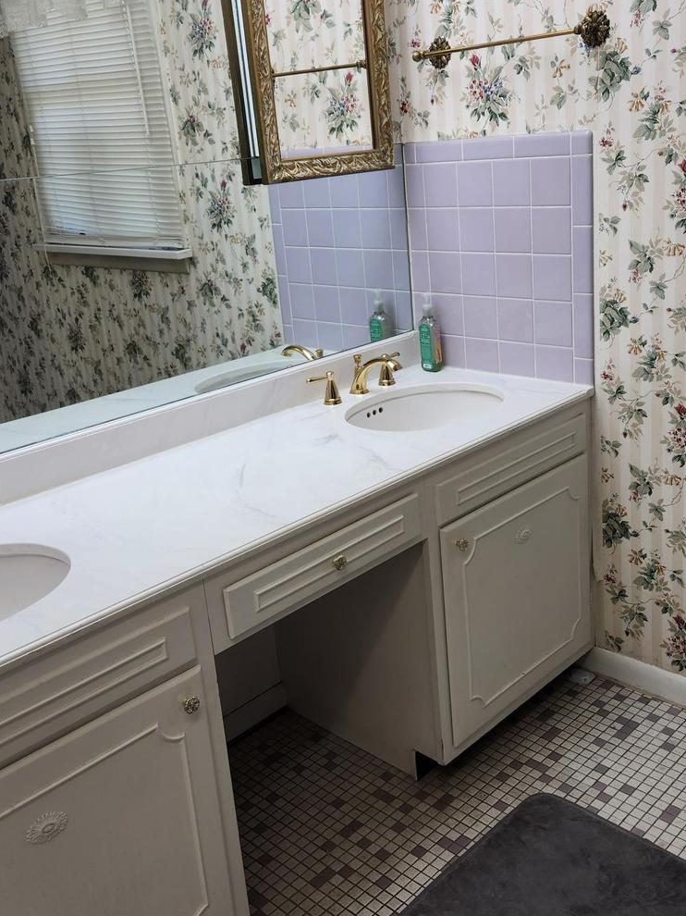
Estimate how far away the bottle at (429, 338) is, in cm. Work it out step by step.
Edges: (427, 295), (433, 372)
Real size ≈ 20.4 cm
Apparent size = √((433 - 427)² + (372 - 295)²) = 77 px
Focal length ≈ 940 px
Distance = focal length · real size / apparent size = 940 · 20.4 / 77 = 249.0 cm
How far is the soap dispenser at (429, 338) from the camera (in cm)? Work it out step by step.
Edges: (425, 295), (433, 372)
Real size ≈ 20.4 cm
Apparent size = √((433 - 425)² + (372 - 295)²) = 77 px
Distance = focal length · real size / apparent size = 940 · 20.4 / 77 = 249.0 cm
